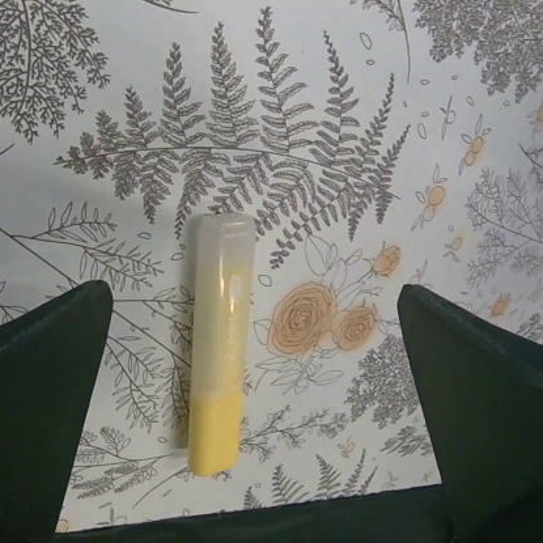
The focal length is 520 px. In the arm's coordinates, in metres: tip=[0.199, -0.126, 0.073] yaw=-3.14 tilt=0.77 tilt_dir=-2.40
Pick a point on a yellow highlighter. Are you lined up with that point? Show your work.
Yellow highlighter: at (225, 241)
Where the gripper would land if lowered straight down: (167, 235)
Gap right in the image ≈ 0.018 m
Gap up in the image ≈ -0.001 m
Image right, in the arm's axes = (cos(yaw), sin(yaw)) = (cos(-3.14), sin(-3.14)) = (-1.000, -0.002)
Image up, in the arm's axes = (-sin(yaw), cos(yaw)) = (0.002, -1.000)
Move = gap right × image right + gap up × image up = 0.018 × (-1.000, -0.002) + (-0.001) × (0.002, -1.000) = (-0.018, 0.001) m
Goal = tip + move = (0.199, -0.126) + (-0.018, 0.001) = (0.181, -0.125) m
Length of the move = √((-0.018)² + 0.001²) = 0.018 m
Lined up (within 0.02 m)? 0.018 < 0.02, so yes
